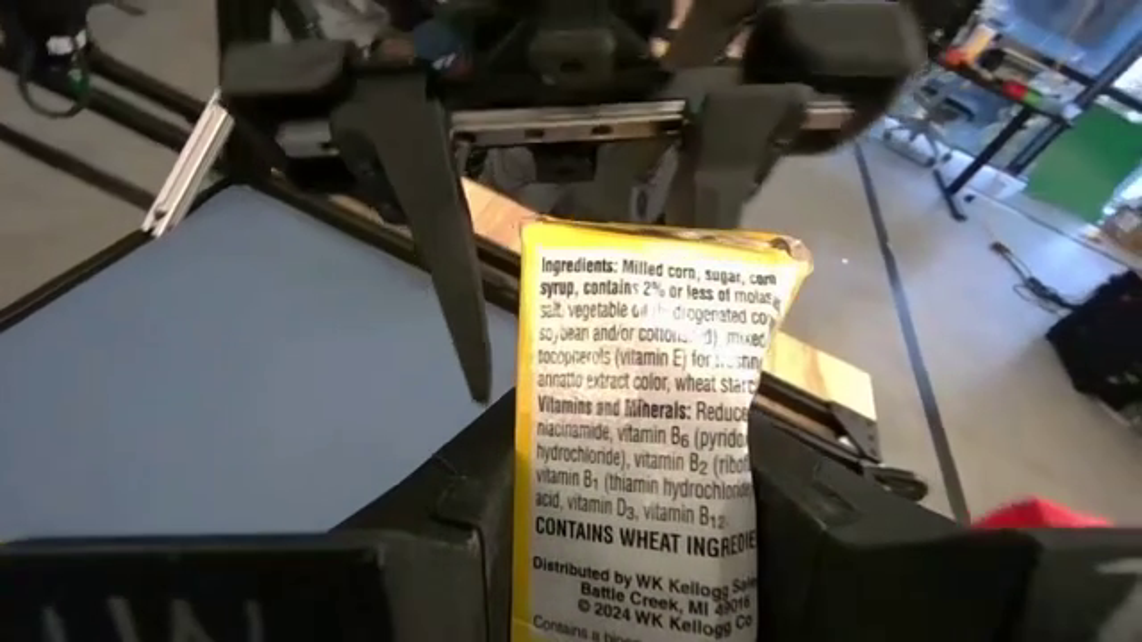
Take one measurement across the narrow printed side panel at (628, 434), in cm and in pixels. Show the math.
True span ≈ 3.2 cm
Edge pixels: (516, 430), (748, 440)
Span in pixels = √((748 - 516)² + (440 - 430)²) = 232 px
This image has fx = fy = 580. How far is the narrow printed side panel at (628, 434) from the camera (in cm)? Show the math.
Depth = focal length × true span / span in pixels = 580 × 3.2 / 232 = 8.0 cm
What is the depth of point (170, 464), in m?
0.399
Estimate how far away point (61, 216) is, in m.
1.506
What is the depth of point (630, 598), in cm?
7.8
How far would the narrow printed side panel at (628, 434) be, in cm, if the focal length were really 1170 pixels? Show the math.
Depth = focal length × true span / span in pixels = 1170 × 3.2 / 232 = 16.1 cm
